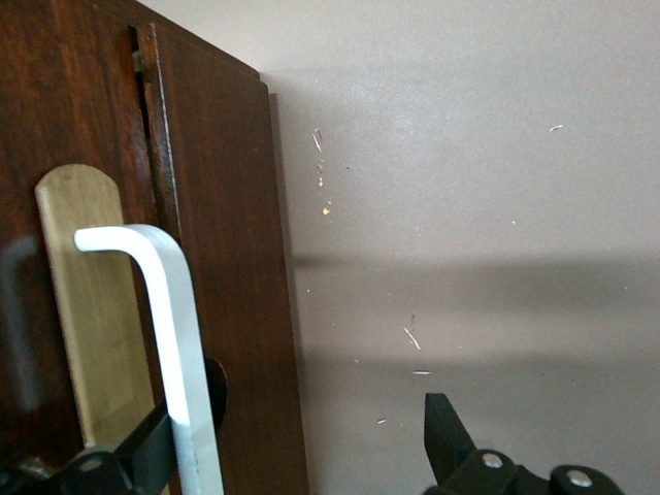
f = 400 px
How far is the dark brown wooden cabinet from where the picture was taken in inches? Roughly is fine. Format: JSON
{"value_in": 7}

